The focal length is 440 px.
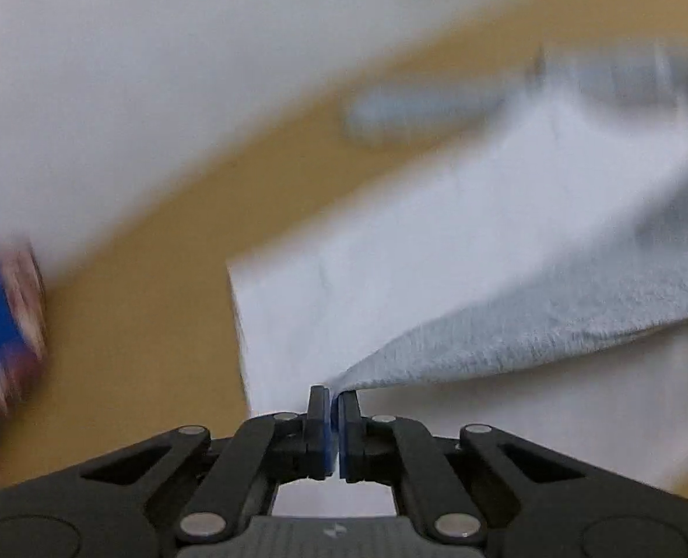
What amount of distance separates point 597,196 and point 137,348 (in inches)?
17.74

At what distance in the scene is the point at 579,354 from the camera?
21.9cm

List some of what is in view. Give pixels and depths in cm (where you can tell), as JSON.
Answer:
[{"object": "pale blue-grey garment", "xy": [585, 301]}, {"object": "wooden table", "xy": [175, 240], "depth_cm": 53.1}, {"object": "white wall", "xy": [163, 25], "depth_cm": 48.4}]

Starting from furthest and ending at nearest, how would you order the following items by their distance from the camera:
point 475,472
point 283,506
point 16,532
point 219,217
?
1. point 219,217
2. point 283,506
3. point 475,472
4. point 16,532

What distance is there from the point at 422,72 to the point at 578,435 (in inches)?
19.30

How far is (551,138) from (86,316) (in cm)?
60.3

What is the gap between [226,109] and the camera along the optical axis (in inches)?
23.44

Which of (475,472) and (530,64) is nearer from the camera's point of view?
(475,472)

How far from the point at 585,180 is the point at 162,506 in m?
0.336

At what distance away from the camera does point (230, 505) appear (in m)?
0.062

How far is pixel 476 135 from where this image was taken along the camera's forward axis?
0.385 metres

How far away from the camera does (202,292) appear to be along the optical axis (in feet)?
1.390

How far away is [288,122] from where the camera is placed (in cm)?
60.9

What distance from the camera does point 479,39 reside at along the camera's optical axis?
527 mm

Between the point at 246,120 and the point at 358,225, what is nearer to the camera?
the point at 358,225

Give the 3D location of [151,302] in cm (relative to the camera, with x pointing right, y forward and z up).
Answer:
(-22.1, 46.2, -2.7)

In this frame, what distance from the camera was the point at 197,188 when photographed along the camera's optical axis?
0.608m

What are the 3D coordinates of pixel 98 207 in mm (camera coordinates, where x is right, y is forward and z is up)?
(-404, 626, 119)
